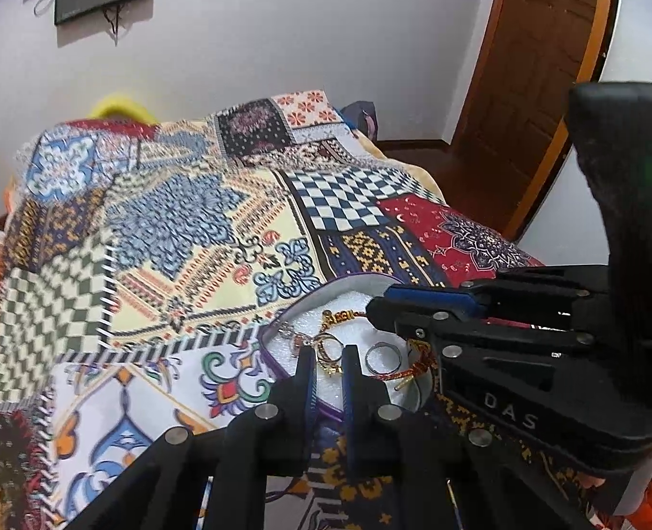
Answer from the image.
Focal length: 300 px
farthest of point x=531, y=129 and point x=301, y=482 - Point x=531, y=129
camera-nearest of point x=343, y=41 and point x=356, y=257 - Point x=356, y=257
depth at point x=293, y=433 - 70 mm
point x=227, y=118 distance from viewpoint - 596 mm
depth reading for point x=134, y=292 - 186 mm
